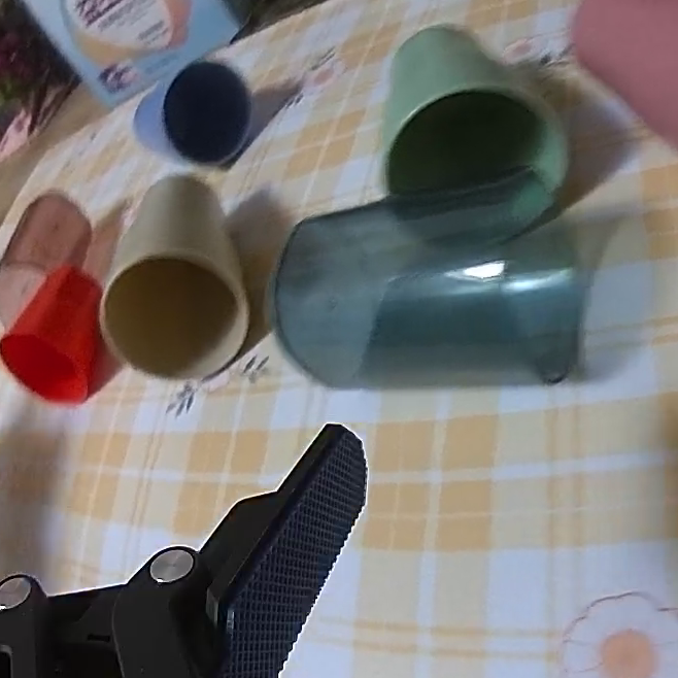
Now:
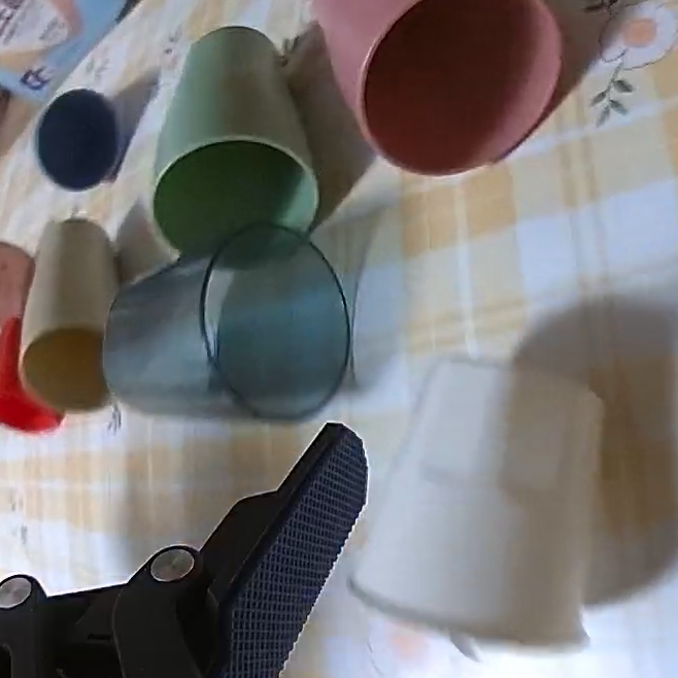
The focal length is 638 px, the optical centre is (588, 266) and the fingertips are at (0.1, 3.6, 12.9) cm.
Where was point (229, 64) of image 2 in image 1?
[475, 52]
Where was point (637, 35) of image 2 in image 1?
out of view
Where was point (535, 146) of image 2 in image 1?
out of view
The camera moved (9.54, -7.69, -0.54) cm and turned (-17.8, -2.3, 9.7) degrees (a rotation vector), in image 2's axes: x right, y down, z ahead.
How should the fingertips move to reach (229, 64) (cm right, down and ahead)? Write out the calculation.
Same point in image 1: (475, 52)
Lens distortion: too large to triangulate
Depth ~ 23.4 cm
Right of the camera ~ -15.5 cm
Down from the camera ~ -8.7 cm
From the fingertips = (right, down, depth) - fingertips = (-15.5, -8.7, 23.4) - (0.1, 3.6, 12.9) = (-15.6, -12.3, 10.5) cm
Between the fingers? no
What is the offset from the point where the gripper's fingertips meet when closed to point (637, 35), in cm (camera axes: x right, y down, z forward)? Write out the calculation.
Same point in image 1: out of view, so can't triangulate
Depth ~ 22.2 cm
Right of the camera ~ 1.8 cm
Down from the camera ~ -8.4 cm
From the fingertips = (right, down, depth) - fingertips = (1.8, -8.4, 22.2) - (0.1, 3.6, 12.9) = (1.7, -12.0, 9.3) cm
Between the fingers? no
